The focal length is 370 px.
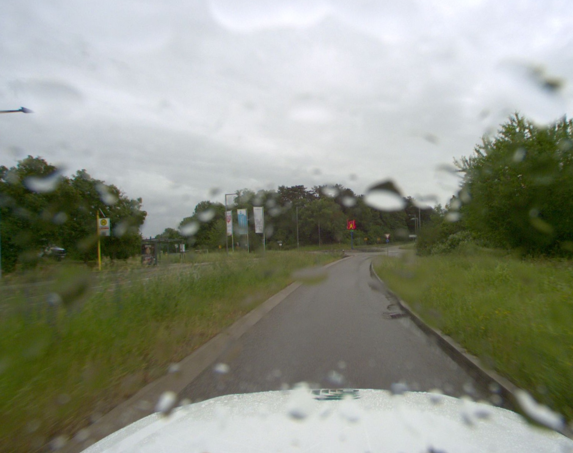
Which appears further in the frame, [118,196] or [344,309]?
[118,196]

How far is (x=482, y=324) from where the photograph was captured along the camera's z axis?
5.32 m

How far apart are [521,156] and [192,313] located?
12.5 m

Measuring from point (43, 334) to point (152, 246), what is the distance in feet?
99.5

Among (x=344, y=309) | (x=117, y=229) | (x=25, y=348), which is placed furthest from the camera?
(x=117, y=229)

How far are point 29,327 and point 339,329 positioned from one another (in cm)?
470

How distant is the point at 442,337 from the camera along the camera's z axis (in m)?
5.80

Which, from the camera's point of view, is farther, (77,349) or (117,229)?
(117,229)

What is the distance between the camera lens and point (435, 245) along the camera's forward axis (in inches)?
1305

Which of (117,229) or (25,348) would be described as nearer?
(25,348)

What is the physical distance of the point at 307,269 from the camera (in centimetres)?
2231

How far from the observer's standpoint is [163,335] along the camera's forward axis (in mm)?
5438

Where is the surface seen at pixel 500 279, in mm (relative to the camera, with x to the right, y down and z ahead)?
(5544, 1334, 8901)

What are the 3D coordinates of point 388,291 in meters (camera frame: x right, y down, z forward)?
(3.65, 2.30, 12.65)

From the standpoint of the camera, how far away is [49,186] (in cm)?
2272

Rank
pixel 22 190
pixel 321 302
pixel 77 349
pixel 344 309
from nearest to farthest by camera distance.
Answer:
pixel 77 349
pixel 344 309
pixel 321 302
pixel 22 190

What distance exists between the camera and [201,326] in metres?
6.53

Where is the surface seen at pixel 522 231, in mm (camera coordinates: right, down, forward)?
(11327, 243, 16497)

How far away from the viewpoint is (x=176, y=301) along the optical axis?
705cm

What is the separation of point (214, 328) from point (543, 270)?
8141 mm

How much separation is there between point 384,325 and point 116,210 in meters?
25.9

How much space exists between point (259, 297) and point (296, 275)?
7.37 meters

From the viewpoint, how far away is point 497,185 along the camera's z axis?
13370 millimetres
